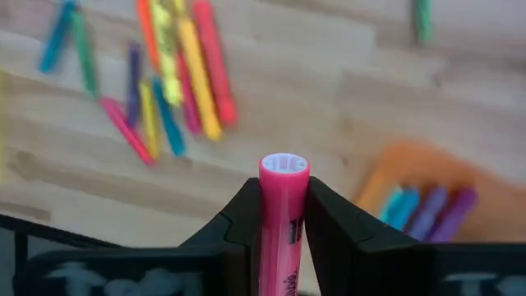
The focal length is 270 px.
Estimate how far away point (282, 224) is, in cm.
9.3
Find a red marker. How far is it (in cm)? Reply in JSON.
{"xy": [214, 56], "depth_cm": 26.5}
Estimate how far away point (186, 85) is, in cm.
27.4
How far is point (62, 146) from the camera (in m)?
0.316
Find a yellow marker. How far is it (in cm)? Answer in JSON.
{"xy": [150, 127], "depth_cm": 29.3}
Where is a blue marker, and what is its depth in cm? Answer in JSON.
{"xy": [174, 135], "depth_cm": 29.3}
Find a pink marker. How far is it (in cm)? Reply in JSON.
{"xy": [283, 168], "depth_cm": 9.2}
